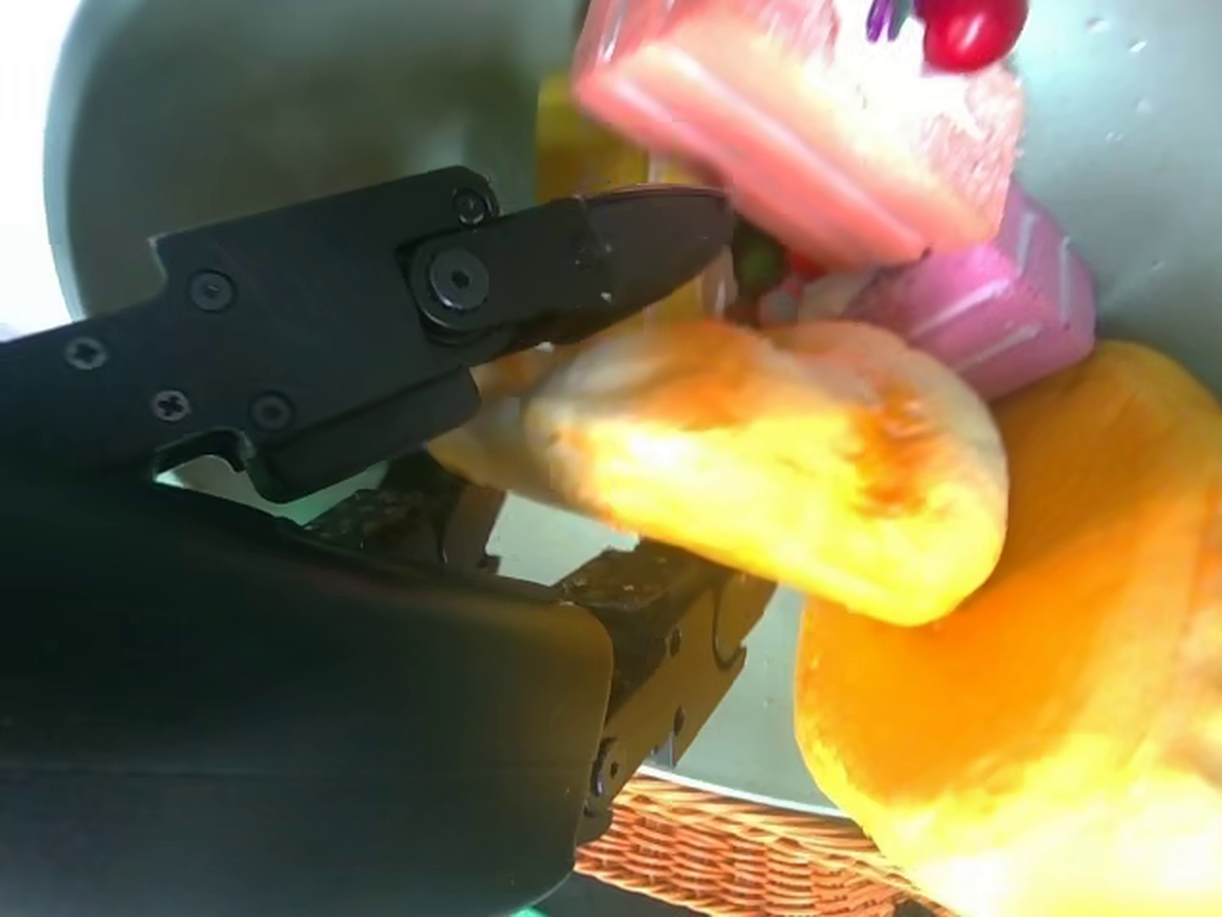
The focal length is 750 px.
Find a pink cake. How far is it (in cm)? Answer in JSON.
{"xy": [854, 132], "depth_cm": 11.3}
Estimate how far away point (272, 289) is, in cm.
7.0
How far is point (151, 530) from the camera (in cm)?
5.2
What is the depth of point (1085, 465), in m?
0.13
